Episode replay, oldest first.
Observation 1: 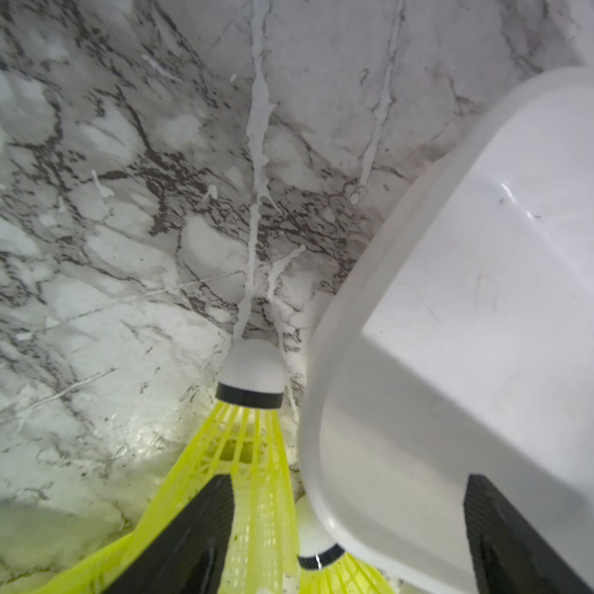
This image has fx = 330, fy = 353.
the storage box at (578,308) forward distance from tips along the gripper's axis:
102 millimeters.
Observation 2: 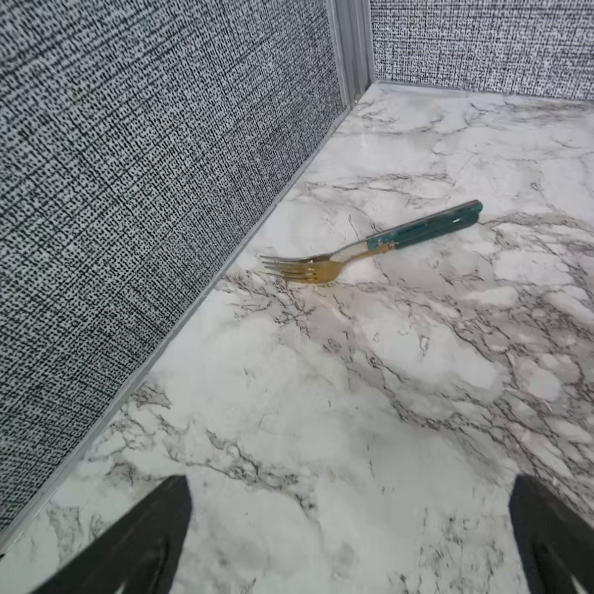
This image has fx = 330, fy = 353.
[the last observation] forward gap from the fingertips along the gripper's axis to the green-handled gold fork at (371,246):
226 millimeters.
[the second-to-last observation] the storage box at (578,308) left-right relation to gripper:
Right.
